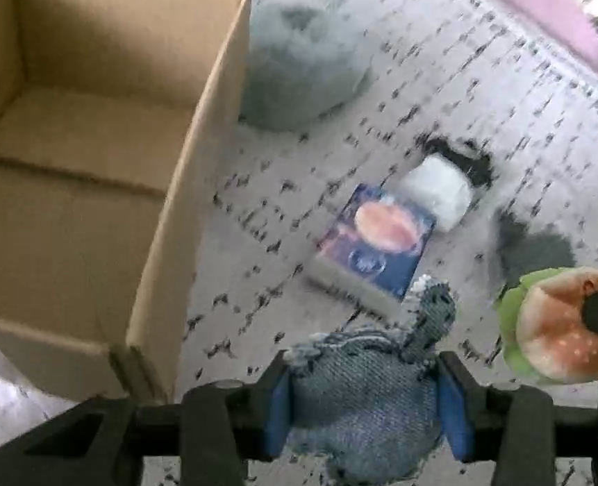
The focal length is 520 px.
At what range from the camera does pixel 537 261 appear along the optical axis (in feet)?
0.955

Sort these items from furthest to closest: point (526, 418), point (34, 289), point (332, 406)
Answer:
point (34, 289)
point (332, 406)
point (526, 418)

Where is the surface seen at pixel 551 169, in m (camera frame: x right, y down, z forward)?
(0.204, -0.061, 0.382)

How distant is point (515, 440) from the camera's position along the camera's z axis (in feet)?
0.246

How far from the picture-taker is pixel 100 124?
11.61 inches

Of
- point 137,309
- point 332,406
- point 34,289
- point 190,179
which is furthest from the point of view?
point 34,289

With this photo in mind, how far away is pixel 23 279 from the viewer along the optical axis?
240mm

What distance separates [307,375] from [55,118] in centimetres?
25.1

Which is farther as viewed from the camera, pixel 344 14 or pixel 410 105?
pixel 344 14

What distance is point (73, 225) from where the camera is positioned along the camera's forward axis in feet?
0.859

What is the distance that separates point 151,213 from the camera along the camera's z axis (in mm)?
274

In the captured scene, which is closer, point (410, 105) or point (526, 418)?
point (526, 418)

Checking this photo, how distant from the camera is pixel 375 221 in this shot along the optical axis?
28.5 cm

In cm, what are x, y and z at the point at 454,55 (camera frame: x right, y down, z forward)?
(13.6, -16.9, 42.6)

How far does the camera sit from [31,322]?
0.230 m

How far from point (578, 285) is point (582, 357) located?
2.9cm

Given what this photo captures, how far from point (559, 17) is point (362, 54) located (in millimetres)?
395

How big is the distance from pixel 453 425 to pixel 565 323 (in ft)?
0.330

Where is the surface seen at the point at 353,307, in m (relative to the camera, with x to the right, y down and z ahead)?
(0.029, 0.035, 0.273)

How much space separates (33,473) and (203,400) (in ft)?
0.123

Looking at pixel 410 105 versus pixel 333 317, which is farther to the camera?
pixel 410 105

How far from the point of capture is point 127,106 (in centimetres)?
30.5

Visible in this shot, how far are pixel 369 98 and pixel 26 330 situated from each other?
0.302 meters
